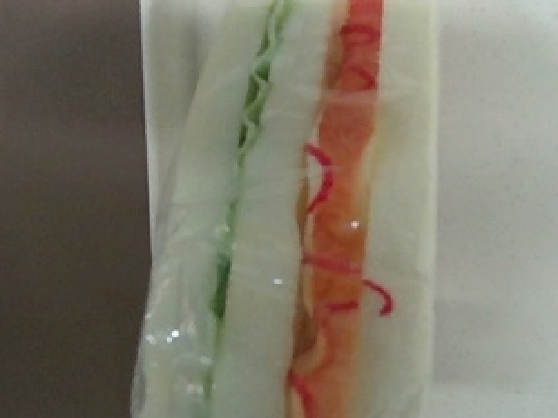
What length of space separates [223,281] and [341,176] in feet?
0.10

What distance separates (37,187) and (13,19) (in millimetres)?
54

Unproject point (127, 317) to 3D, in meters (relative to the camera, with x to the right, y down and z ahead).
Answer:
(-0.051, 0.037, 0.252)

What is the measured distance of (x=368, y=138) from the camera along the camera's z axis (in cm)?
14.3

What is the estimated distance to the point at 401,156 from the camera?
0.466 feet

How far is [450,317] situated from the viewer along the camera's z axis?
21.6cm

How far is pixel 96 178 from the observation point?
236 millimetres

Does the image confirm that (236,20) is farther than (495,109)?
No

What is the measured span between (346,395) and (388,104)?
0.202ft

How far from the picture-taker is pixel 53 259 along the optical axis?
0.25m

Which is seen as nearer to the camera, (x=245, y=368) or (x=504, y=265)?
(x=245, y=368)

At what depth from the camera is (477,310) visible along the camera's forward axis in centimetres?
21.3

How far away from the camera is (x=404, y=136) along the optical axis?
0.14 metres

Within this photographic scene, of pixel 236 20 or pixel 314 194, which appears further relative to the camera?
pixel 236 20

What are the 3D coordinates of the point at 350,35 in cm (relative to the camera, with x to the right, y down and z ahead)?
(1.6, -3.9, 15.7)

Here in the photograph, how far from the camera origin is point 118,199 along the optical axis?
237 mm

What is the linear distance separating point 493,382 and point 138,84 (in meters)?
0.14
